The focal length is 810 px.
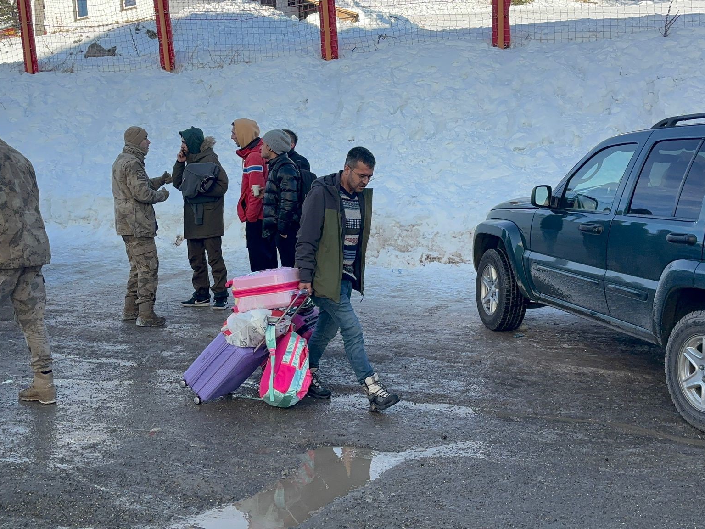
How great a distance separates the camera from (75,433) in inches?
189

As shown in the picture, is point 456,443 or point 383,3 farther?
point 383,3

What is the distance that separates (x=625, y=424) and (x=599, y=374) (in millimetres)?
1058

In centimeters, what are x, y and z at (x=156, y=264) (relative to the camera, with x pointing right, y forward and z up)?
(-188, 766, 0)

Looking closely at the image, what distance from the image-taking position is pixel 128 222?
7.52m

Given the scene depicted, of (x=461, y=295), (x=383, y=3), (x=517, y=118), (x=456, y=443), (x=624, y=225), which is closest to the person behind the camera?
(x=456, y=443)

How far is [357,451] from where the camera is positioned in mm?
4539

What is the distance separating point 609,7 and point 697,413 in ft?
60.7

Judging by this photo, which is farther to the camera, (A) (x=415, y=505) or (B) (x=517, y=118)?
(B) (x=517, y=118)

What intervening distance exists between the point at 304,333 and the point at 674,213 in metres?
2.59

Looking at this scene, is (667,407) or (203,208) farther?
(203,208)

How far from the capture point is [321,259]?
518 centimetres

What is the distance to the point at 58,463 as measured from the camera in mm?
4323

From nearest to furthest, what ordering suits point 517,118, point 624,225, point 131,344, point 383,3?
point 624,225 < point 131,344 < point 517,118 < point 383,3

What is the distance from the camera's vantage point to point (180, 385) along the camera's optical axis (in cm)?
565

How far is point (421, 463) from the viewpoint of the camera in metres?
4.35

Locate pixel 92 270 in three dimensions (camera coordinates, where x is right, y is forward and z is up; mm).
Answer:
(-3319, 10189, -79)

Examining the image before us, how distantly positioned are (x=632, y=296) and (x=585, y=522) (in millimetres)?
2100

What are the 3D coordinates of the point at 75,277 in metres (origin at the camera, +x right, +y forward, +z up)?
(-3.41, 9.80, -0.16)

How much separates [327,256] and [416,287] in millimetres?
3969

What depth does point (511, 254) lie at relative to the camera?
694cm

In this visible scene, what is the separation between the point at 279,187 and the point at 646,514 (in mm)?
4122

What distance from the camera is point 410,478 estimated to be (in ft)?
13.6
